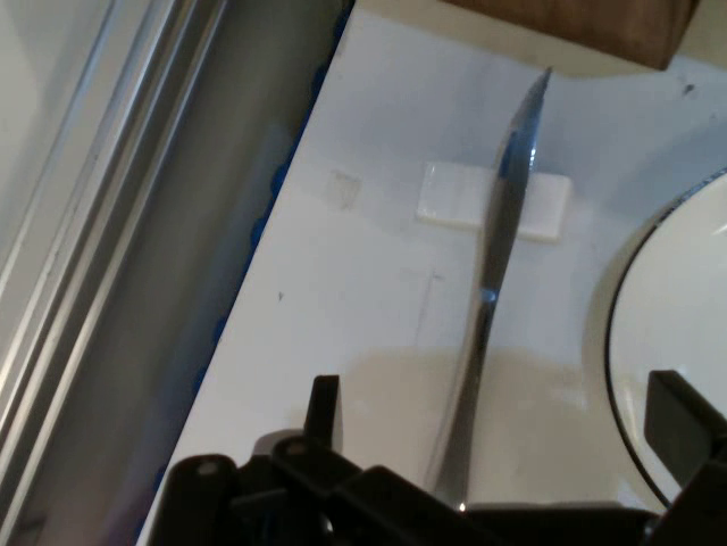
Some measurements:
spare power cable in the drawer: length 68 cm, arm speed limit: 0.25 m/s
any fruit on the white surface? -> no, none in view
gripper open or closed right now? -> open
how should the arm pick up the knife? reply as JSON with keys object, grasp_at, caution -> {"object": "knife", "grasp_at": "handle", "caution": "keep the blade pointed away from people and lift gently, it's smooth metal and may slip"}
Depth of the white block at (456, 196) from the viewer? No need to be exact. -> 14 inches
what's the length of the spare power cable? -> 68 cm
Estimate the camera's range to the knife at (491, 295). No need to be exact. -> 14 inches
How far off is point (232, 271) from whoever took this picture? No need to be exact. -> 26 inches
